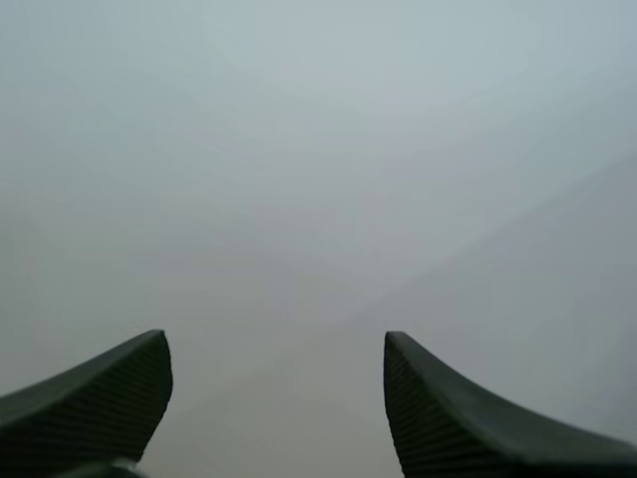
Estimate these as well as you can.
Point (162, 124) has a depth from the camera of 30.0cm.
Measured point to point, point (579, 348) and point (110, 181) are 44.0cm apart.
Point (110, 181) and point (36, 437) differ in depth, and the closer of them is point (36, 437).
Point (124, 307) appears at a camera distance of 32.7cm.
In this image, the depth of point (599, 98) is roughly 31.4cm.
Relative to the camera, point (74, 175) sits at a depth of 30.3cm.
Along the camera's viewing axis, point (579, 348) is 35.9cm out.
